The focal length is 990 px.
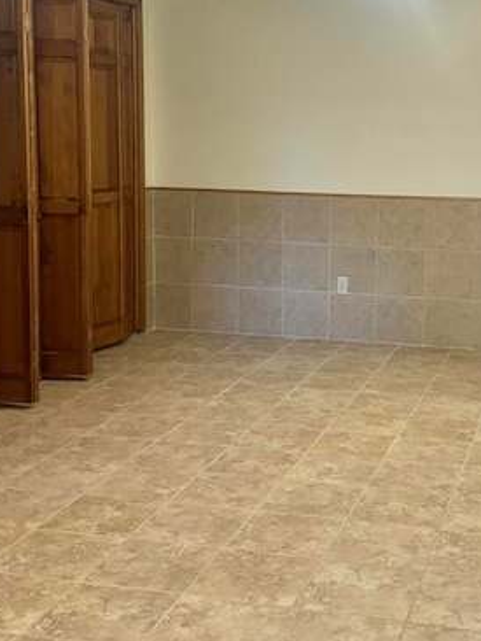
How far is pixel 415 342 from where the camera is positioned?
6094 millimetres

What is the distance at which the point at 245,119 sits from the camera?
6.24m

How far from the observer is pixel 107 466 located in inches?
161

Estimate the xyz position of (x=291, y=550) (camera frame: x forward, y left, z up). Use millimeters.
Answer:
(3269, -171, -744)

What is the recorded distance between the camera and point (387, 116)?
19.5ft

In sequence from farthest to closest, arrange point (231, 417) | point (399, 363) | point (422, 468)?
point (399, 363) → point (231, 417) → point (422, 468)

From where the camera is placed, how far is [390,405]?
4874 mm

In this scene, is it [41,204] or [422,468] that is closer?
[422,468]

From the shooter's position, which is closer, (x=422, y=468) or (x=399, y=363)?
(x=422, y=468)

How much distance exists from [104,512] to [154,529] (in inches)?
10.0

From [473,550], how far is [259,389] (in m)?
2.10

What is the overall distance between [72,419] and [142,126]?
2.31 meters

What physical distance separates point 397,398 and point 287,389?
582 millimetres

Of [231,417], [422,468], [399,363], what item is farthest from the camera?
[399,363]

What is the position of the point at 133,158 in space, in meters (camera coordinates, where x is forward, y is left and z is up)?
(6.28, 0.66, 1.02)

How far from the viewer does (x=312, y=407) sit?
4.86 m

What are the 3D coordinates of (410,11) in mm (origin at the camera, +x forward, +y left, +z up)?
(5775, -1018, 1865)

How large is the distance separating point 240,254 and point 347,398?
5.46 ft

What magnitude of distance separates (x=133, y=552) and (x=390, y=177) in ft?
11.2

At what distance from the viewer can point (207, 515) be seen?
11.7 feet

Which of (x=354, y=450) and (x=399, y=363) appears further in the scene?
(x=399, y=363)

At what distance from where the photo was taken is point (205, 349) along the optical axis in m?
6.05

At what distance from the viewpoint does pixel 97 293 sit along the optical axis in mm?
5996
